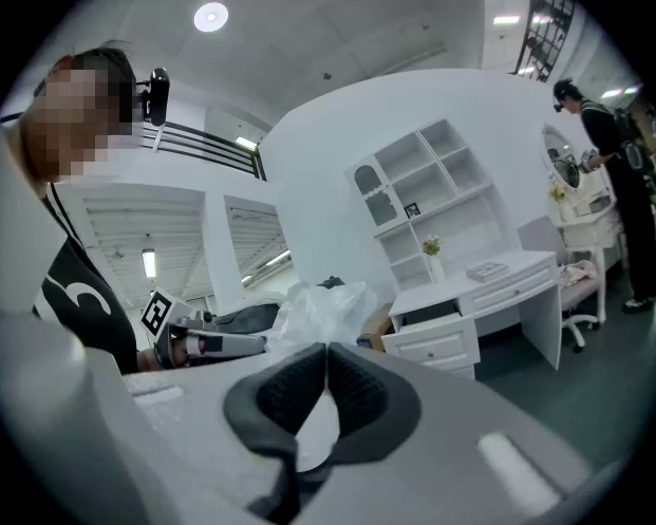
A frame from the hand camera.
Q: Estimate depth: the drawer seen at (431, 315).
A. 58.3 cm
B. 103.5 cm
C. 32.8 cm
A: B
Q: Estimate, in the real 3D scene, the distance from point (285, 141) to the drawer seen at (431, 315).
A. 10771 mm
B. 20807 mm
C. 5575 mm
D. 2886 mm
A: D
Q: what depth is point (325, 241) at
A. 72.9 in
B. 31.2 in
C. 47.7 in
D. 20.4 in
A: A
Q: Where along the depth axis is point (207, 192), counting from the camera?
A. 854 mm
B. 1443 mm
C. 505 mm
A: B
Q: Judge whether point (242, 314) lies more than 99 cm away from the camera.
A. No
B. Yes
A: A
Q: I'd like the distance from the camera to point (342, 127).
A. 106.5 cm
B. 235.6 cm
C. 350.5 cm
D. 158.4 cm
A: D
